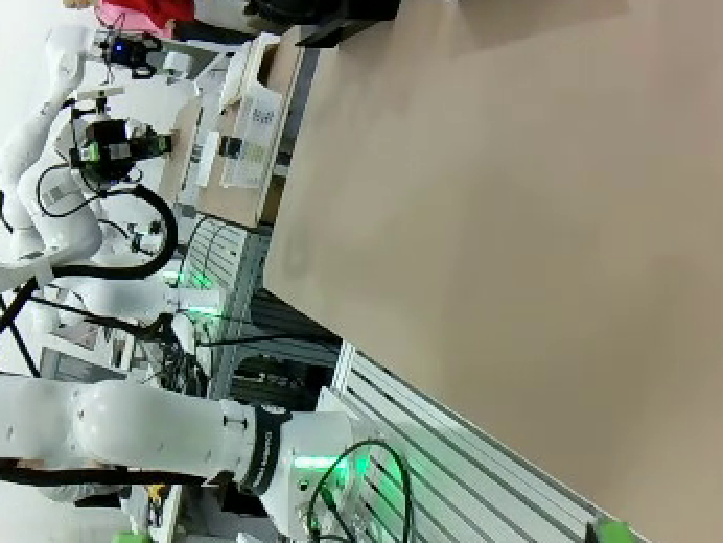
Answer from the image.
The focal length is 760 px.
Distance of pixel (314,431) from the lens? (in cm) 104.0 cm
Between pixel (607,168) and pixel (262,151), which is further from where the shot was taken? pixel (262,151)
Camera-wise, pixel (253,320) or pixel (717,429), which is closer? pixel (717,429)
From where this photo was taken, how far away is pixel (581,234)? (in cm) 48.6 cm
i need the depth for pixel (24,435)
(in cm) 85.5 cm
